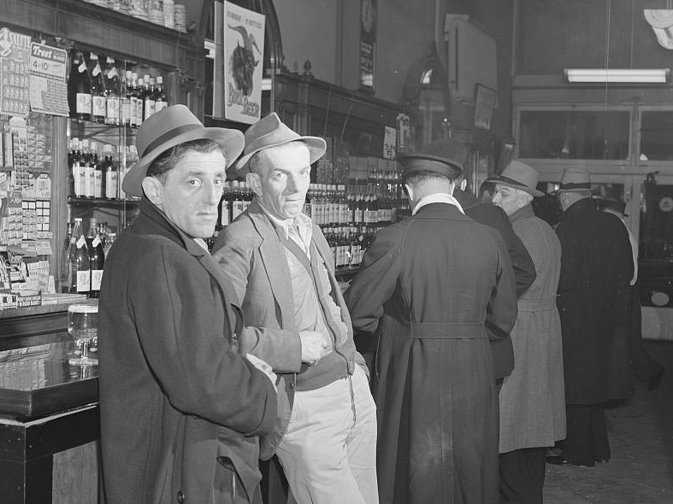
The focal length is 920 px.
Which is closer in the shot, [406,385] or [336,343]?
[336,343]

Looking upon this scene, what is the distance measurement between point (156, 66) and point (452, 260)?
2.32 meters

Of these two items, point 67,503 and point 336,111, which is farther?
point 336,111

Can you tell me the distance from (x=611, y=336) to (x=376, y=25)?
3334mm

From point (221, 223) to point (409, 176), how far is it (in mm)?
2297

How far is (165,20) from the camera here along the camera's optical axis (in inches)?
193

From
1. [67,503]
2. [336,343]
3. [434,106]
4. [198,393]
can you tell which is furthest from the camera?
[434,106]

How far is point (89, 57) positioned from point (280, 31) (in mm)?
1857

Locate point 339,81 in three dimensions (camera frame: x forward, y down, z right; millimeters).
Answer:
(7201, -1342, 27)

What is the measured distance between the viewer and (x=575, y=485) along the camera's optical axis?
188 inches

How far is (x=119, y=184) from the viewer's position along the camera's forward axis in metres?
4.75

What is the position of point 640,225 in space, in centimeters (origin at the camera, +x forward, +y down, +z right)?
(636, -18, 212)

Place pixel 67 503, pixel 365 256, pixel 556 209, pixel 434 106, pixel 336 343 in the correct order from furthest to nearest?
pixel 434 106, pixel 556 209, pixel 365 256, pixel 336 343, pixel 67 503

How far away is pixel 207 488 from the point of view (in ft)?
6.45

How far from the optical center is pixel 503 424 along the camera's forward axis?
4.25 metres

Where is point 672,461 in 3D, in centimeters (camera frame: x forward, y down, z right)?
(524, 121, 194)

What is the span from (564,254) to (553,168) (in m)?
1.11

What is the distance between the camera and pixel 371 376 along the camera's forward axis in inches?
150

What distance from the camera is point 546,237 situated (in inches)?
177

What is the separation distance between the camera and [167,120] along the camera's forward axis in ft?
7.00

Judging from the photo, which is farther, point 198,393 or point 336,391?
point 336,391

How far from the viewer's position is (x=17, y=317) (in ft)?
13.3

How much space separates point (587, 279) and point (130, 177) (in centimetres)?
391
